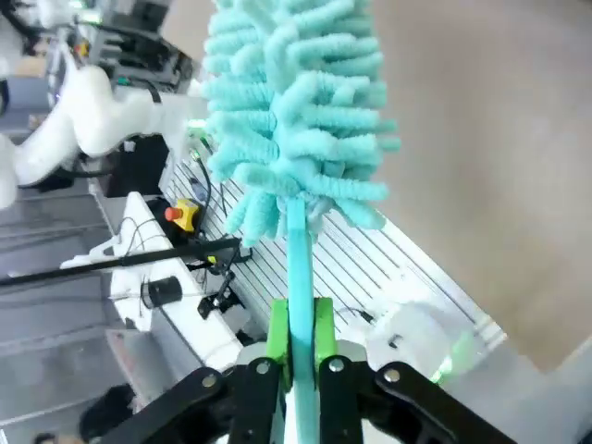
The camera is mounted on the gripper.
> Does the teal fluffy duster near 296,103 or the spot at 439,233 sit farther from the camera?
The spot at 439,233.
